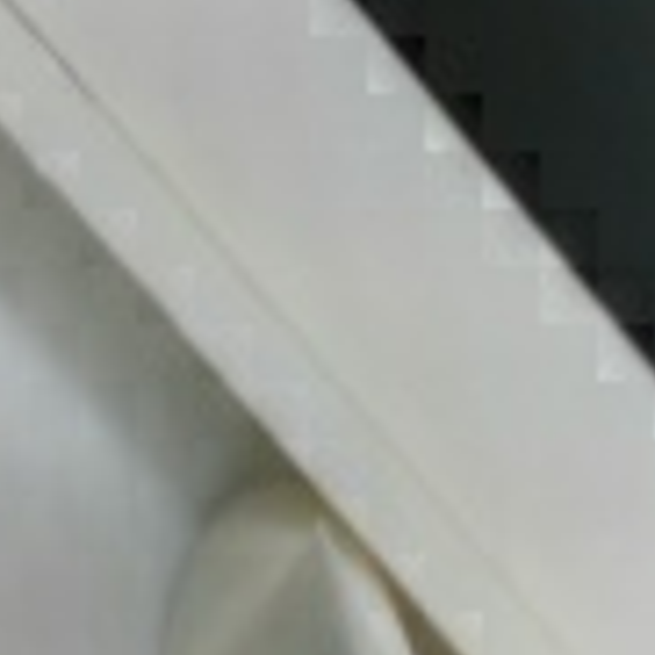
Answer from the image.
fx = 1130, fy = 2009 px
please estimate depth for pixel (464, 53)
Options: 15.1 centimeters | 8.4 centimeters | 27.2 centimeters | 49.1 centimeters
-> 15.1 centimeters
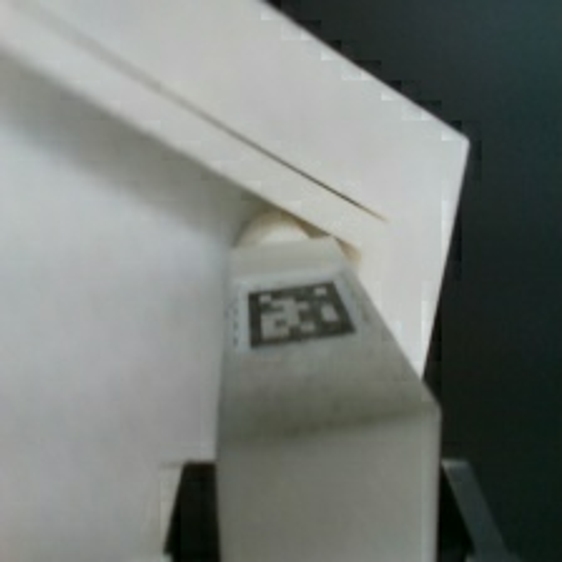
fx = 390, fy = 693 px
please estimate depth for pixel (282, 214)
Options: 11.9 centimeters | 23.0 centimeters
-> 11.9 centimeters
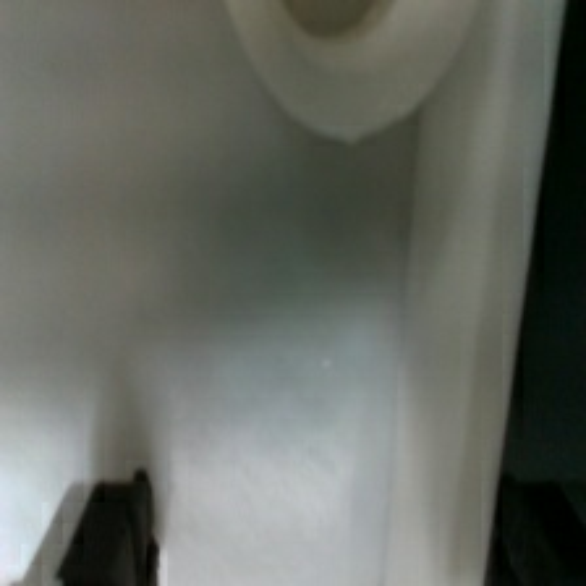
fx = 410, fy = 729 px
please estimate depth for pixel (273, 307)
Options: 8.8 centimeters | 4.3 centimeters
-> 8.8 centimeters
